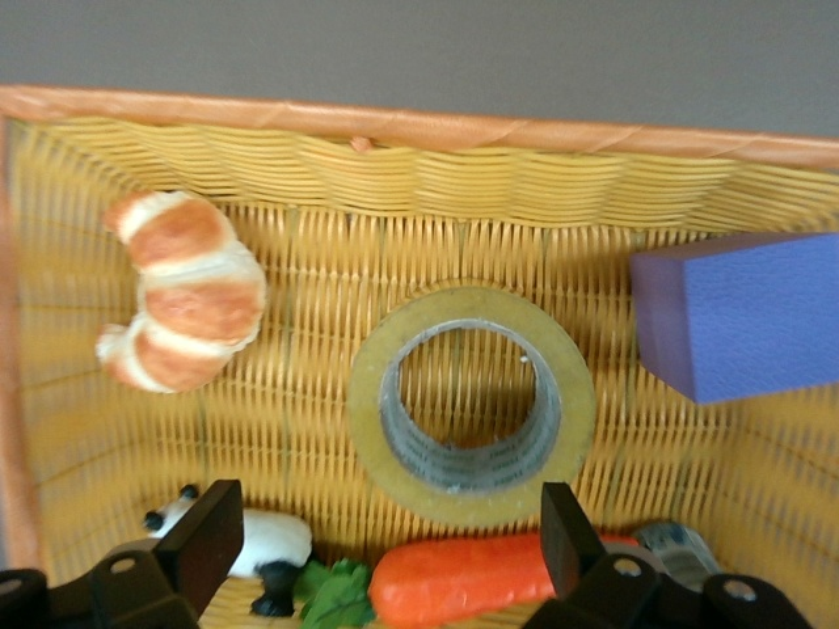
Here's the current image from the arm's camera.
**Which of the tape or the carrot leaves more empty space between itself and the top of the image? Answer in JSON.**
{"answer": "the carrot"}

**If objects are stored in an array ordered by image column, with index 0 at the left, which gets index 0: the panda toy or the purple block at 741,316? Answer in JSON.**
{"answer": "the panda toy"}

**Suppose the wrist-camera picture is spun 180 degrees. Of the tape or the carrot, which ends up closer to the image's top? Answer in JSON.**
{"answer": "the carrot"}

**When shrinking the frame from the right edge only, which survives the crop longest, the panda toy or the carrot? Answer in JSON.**
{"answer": "the panda toy"}

**Starting at the carrot in the picture, which direction, left or right, leads horizontally to the purple block at 741,316? Answer in JSON.**
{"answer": "right"}

**If this photo were flipped left to right, which half would the croissant appear in, right or left? Answer in JSON.**
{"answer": "right"}

